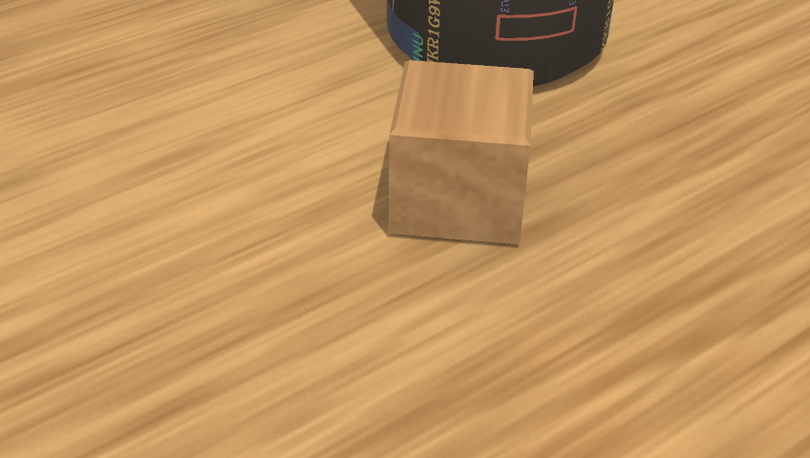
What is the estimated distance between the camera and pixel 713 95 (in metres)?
0.334

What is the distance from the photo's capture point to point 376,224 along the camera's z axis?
0.933 ft

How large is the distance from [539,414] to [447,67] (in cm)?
9.5

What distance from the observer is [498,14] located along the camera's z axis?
1.024ft

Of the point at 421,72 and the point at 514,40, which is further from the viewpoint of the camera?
the point at 514,40

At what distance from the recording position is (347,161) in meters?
0.305

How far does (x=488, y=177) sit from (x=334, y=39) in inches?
4.43

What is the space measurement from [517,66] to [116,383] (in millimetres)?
151

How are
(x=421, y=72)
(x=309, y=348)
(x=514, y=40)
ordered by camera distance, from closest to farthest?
(x=309, y=348)
(x=421, y=72)
(x=514, y=40)

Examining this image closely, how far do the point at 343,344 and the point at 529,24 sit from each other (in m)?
0.117

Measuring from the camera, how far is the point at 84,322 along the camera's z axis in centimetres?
25.5

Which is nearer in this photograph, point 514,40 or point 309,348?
point 309,348

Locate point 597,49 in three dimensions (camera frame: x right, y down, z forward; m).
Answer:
(0.059, -0.055, 0.337)

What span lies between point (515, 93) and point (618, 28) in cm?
10.8

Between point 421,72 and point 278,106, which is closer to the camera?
point 421,72

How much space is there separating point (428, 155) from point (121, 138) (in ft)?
0.327

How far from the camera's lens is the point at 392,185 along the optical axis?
26.9cm

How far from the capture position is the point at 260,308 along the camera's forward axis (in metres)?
0.260

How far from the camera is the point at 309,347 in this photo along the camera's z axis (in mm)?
250

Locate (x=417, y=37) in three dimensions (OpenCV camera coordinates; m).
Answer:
(0.004, -0.058, 0.329)

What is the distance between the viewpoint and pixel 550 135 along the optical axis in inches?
12.45

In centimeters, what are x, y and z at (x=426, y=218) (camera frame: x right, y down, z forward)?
(0.5, -0.3, 27.5)

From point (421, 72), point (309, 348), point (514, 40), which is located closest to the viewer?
point (309, 348)
